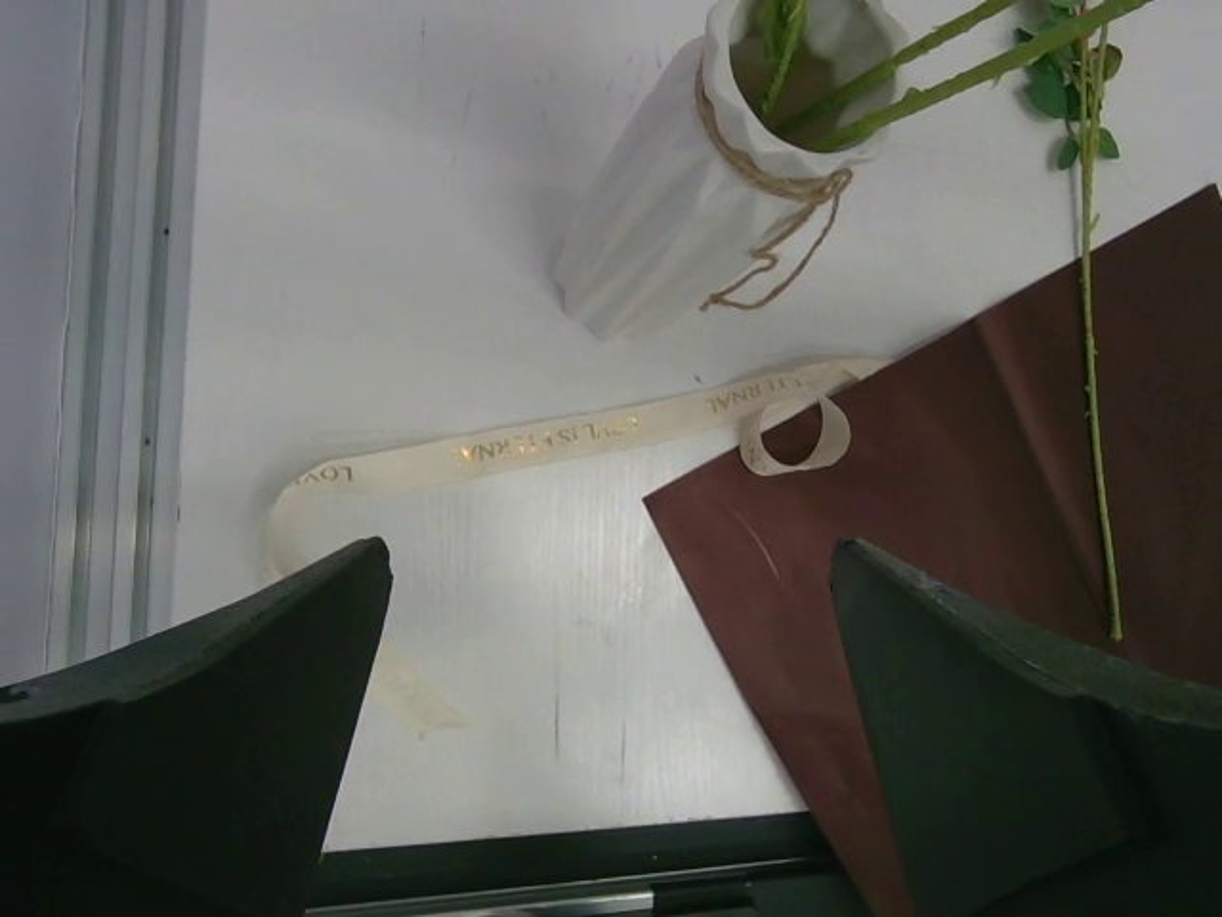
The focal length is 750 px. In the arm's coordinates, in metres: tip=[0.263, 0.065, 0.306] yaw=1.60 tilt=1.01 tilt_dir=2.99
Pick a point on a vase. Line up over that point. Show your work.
Vase: pixel (676, 220)
Going straight down, the gripper lands at: (477, 547)
Offset right in the image ≈ 0.057 m
Offset up in the image ≈ 0.124 m
Image right, in the arm's axes = (cos(yaw), sin(yaw)) = (cos(1.60), sin(1.60)) = (-0.029, 1.000)
Image up, in the arm's axes = (-sin(yaw), cos(yaw)) = (-1.000, -0.029)
Move = offset right × image right + offset up × image up = 0.057 × (-0.029, 1.000) + 0.124 × (-1.000, -0.029) = (-0.126, 0.053) m
New position = tip + move = (0.263, 0.065) + (-0.126, 0.053) = (0.137, 0.118) m
Length of the move = √((-0.126)² + 0.053²) = 0.137 m
Lined up before the move (within 0.02 m)? 0.137 ≥ 0.02, so no
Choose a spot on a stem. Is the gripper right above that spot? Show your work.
Stem: pixel (902, 106)
Going straight down, the gripper lands at: (477, 547)
Offset right in the image ≈ 0.104 m
Offset up in the image ≈ 0.136 m
Image right, in the arm's axes = (cos(yaw), sin(yaw)) = (cos(1.60), sin(1.60)) = (-0.029, 1.000)
Image up, in the arm's axes = (-sin(yaw), cos(yaw)) = (-1.000, -0.029)
Move = offset right × image right + offset up × image up = 0.104 × (-0.029, 1.000) + 0.136 × (-1.000, -0.029) = (-0.139, 0.100) m
New position = tip + move = (0.263, 0.065) + (-0.139, 0.100) = (0.124, 0.165) m
Length of the move = √((-0.139)² + 0.100²) = 0.171 m
Lined up (within 0.02 m)? 0.171 ≥ 0.02, so no
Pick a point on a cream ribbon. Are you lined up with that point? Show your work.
Cream ribbon: pixel (757, 402)
Going straight down, the gripper lands at: (477, 547)
Offset right in the image ≈ 0.171 m
Offset up in the image ≈ 0.091 m
Image right, in the arm's axes = (cos(yaw), sin(yaw)) = (cos(1.60), sin(1.60)) = (-0.029, 1.000)
Image up, in the arm's axes = (-sin(yaw), cos(yaw)) = (-1.000, -0.029)
Move = offset right × image right + offset up × image up = 0.171 × (-0.029, 1.000) + 0.091 × (-1.000, -0.029) = (-0.096, 0.168) m
New position = tip + move = (0.263, 0.065) + (-0.096, 0.168) = (0.167, 0.233) m
Length of the move = √((-0.096)² + 0.168²) = 0.193 m
Lined up (within 0.02 m)? 0.193 ≥ 0.02, so no
